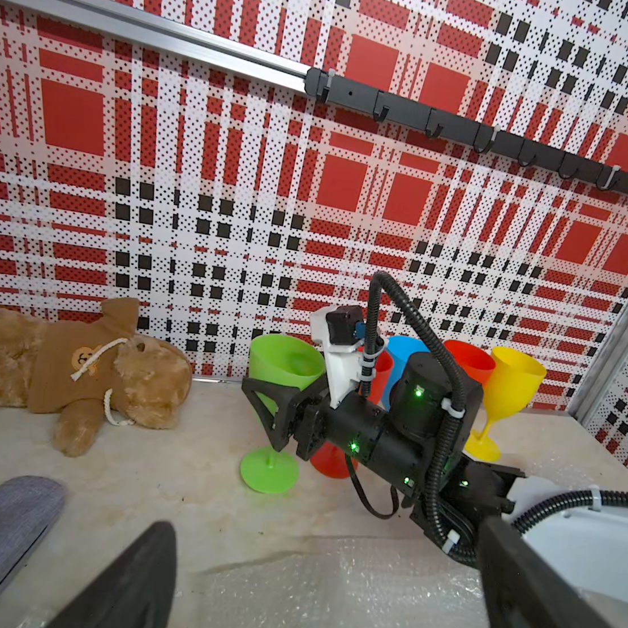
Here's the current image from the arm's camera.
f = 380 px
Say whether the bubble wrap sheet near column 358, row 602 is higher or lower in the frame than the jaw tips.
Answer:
lower
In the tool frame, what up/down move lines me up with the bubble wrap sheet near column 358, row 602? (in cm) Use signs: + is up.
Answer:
-33.2
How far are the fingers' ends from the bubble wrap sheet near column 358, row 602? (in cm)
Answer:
37.4
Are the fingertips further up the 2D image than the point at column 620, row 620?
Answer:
yes
